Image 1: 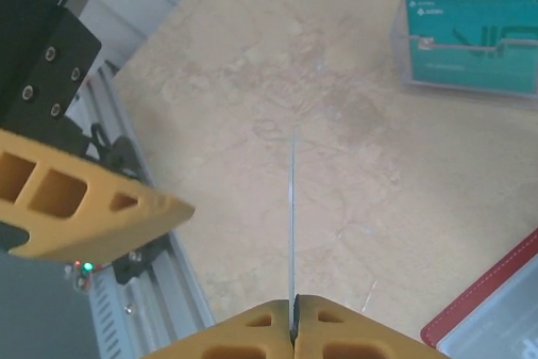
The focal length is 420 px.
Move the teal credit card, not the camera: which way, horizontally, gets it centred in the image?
left
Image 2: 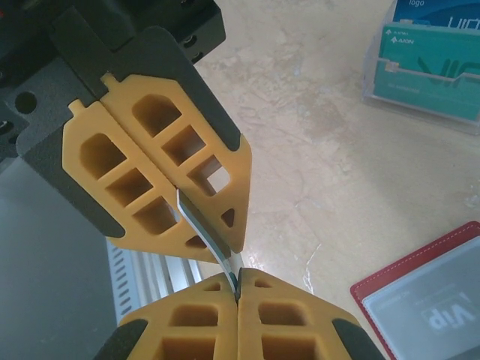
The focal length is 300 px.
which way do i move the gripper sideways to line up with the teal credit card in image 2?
right
